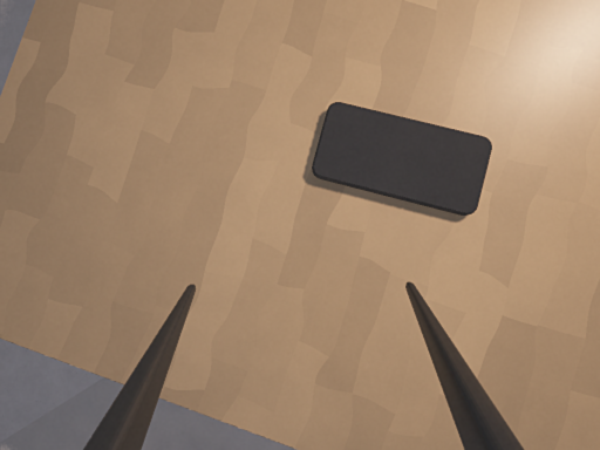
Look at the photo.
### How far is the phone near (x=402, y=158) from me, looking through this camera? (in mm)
It's about 275mm away.

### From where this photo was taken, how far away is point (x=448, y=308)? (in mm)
274mm from the camera.

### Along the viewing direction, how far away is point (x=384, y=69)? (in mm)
It's roughly 289mm from the lens.

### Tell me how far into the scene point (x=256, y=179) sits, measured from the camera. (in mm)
290mm or so.

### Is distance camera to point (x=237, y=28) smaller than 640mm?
yep

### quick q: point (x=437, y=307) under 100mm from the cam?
nope

